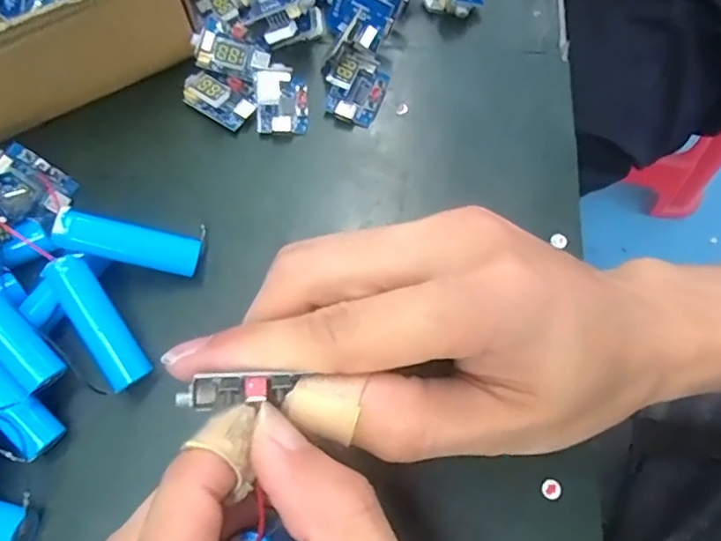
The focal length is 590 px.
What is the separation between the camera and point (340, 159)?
25.1cm

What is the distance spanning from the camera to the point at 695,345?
0.595 feet

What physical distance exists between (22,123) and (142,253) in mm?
90

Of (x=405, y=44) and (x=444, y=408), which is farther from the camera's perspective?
(x=405, y=44)

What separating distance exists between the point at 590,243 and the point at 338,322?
100.5 centimetres

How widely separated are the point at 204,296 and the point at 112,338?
38 millimetres

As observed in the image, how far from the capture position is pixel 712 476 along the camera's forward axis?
362mm

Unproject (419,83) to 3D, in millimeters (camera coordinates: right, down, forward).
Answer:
(27, -84, 266)

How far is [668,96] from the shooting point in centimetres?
46.9

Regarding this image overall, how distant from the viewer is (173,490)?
0.12 m

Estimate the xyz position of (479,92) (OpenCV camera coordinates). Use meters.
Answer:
(0.053, -0.079, 0.264)

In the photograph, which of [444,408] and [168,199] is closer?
[444,408]

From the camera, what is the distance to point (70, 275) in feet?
0.68

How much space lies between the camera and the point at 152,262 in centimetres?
22.1

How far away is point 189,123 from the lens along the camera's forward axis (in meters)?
0.26

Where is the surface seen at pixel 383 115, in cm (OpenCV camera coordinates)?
(1.0, -6.7, 25.8)

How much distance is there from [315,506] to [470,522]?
0.09 m

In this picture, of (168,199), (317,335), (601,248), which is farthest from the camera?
(601,248)

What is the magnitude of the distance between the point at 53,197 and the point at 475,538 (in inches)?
8.11

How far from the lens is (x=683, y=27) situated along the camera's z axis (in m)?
0.44

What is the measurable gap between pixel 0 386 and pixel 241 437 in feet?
0.37

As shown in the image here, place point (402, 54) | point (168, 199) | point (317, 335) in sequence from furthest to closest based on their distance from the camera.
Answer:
point (402, 54) > point (168, 199) > point (317, 335)

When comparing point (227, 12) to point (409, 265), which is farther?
point (227, 12)
